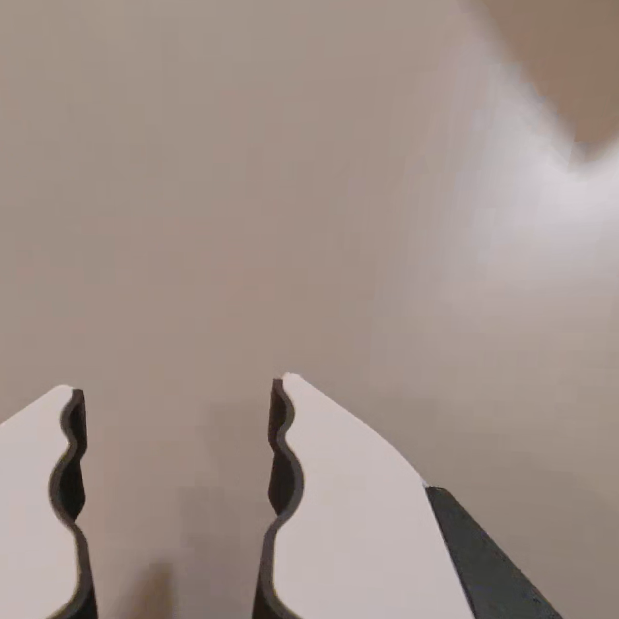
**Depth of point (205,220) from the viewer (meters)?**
0.223

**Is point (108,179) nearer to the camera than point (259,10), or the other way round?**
point (108,179)

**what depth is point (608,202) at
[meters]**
0.244

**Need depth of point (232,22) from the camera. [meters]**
0.280

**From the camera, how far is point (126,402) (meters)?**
0.179

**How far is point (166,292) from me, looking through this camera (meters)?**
0.204

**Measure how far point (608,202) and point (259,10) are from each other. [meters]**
0.172

